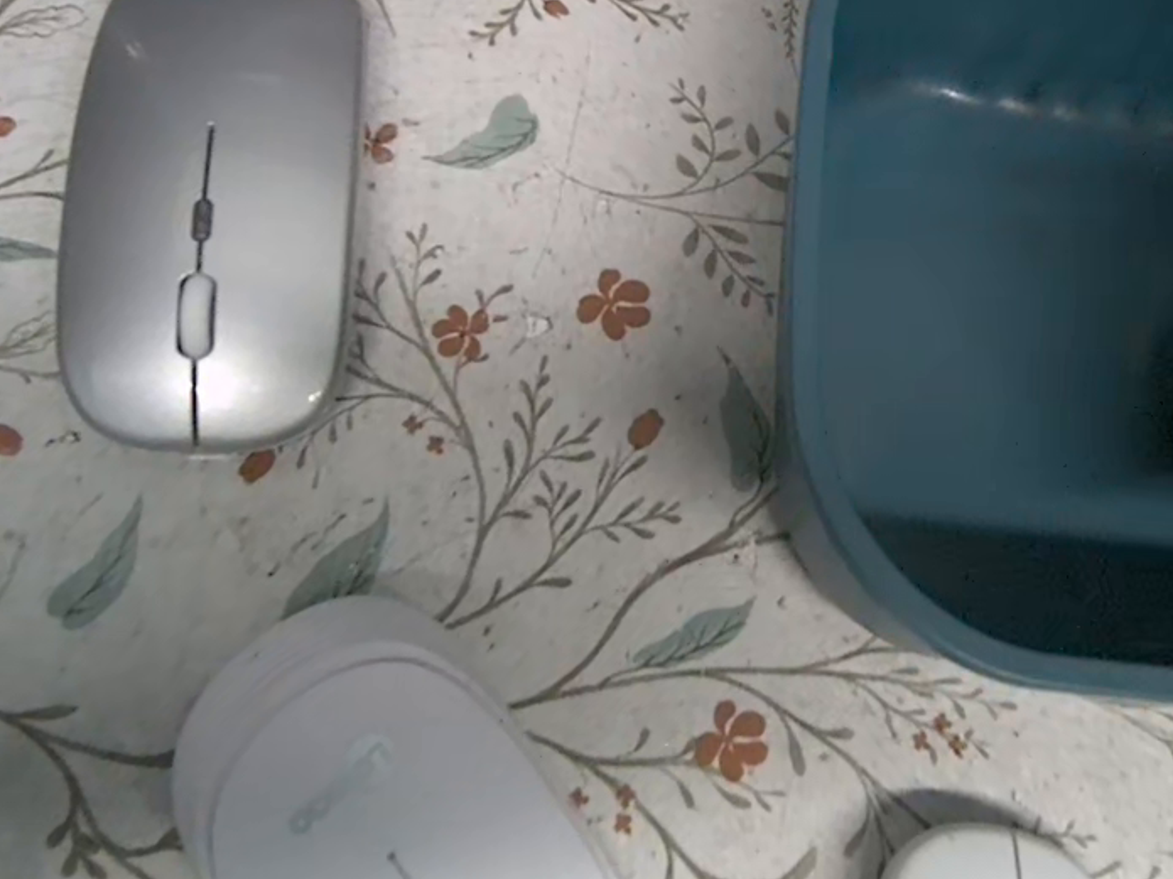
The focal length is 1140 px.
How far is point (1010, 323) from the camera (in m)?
0.287
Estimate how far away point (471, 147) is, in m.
0.274
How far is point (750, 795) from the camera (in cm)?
24.0
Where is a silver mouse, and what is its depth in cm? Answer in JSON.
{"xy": [223, 86], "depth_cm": 23.9}
